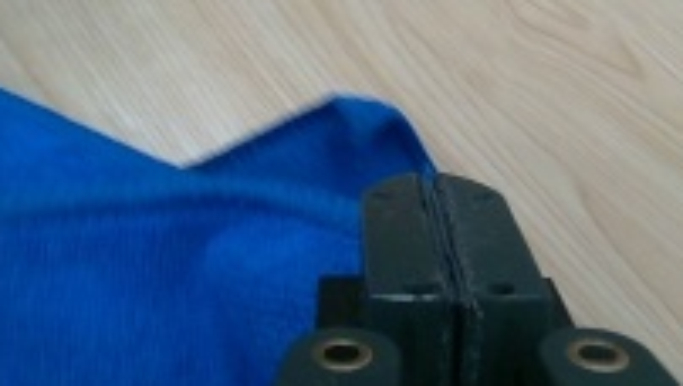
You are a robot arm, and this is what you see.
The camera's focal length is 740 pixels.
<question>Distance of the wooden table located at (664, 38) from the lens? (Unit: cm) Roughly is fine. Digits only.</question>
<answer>24</answer>
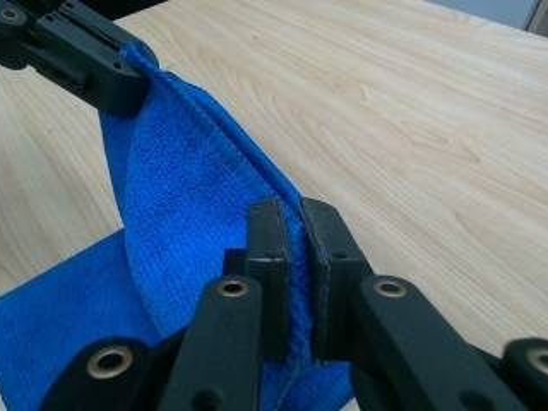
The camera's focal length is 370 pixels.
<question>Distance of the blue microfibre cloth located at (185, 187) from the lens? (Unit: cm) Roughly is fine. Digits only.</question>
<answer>12</answer>
